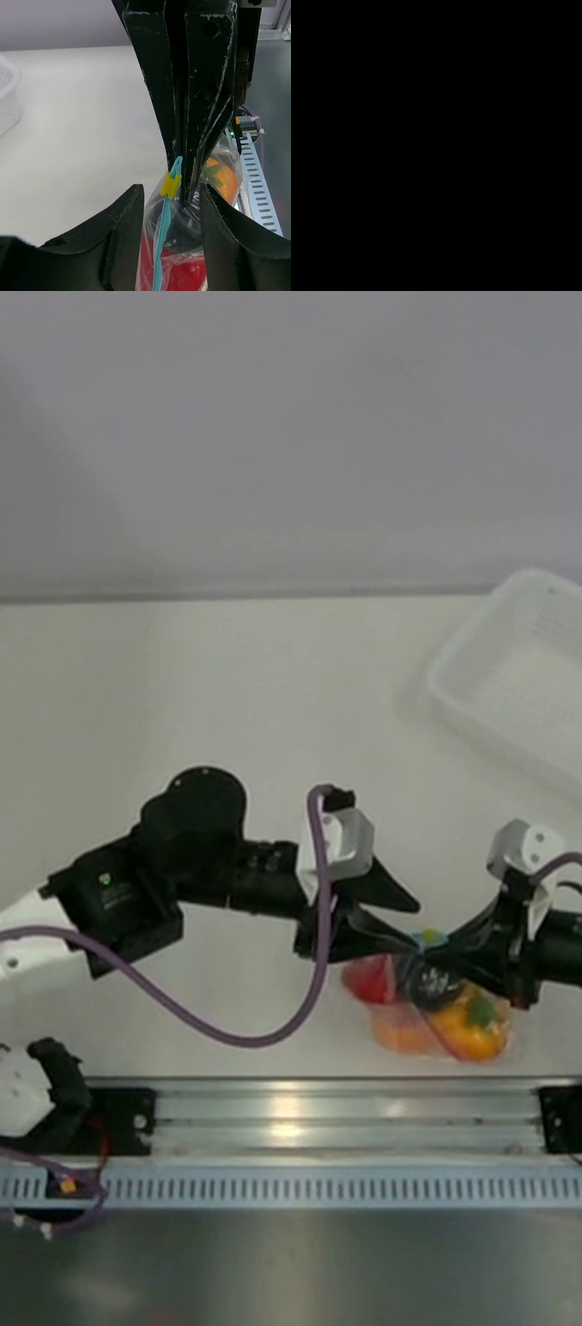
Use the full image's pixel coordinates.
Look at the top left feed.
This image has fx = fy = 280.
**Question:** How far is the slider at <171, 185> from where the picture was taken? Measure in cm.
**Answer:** 17.0 cm

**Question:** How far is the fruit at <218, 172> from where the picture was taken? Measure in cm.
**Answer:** 23.4 cm

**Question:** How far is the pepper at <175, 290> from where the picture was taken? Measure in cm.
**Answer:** 19.9 cm

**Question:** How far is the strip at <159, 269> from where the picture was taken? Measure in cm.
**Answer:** 18.9 cm

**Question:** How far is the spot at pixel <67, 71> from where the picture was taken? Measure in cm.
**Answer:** 61.7 cm

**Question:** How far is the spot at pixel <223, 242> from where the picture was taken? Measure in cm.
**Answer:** 7.6 cm

